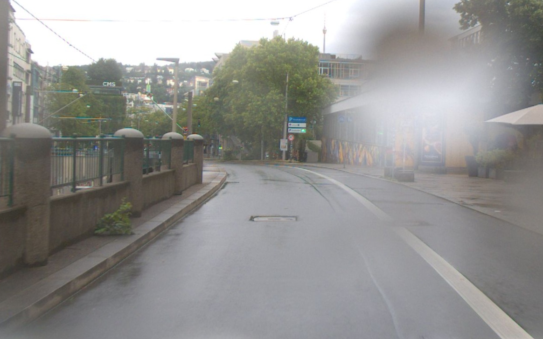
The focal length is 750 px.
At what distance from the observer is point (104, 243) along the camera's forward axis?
988 centimetres

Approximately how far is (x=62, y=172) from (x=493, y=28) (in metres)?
32.3

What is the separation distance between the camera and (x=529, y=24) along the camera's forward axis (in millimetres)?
36714

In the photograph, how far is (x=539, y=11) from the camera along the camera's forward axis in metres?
35.5

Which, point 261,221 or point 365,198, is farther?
point 365,198

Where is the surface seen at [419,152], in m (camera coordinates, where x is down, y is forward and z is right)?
(-0.86, 40.56, 8.08)

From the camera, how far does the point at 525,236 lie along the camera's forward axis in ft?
36.7

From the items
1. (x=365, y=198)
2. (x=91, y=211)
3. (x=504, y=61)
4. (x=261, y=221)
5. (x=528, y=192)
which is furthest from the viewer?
(x=504, y=61)

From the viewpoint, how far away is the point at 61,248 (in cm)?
913

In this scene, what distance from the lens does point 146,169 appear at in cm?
1448

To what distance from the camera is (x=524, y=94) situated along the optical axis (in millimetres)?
37072

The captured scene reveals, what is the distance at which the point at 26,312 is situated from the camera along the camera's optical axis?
6.23m

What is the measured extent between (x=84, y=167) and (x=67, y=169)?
2.58ft

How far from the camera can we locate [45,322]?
677cm

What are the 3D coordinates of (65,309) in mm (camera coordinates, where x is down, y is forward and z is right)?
(1158, 6837, -1786)

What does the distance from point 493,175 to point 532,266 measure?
22014mm

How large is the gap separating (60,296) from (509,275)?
4633mm

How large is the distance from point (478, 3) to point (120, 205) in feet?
97.2

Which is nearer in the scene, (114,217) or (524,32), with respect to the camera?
(114,217)

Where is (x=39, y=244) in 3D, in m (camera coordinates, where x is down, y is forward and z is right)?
(0.73, 8.07, -2.38)

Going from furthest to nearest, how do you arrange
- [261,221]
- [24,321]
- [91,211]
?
[261,221]
[91,211]
[24,321]

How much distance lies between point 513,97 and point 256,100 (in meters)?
44.2

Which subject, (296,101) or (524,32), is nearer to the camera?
(524,32)
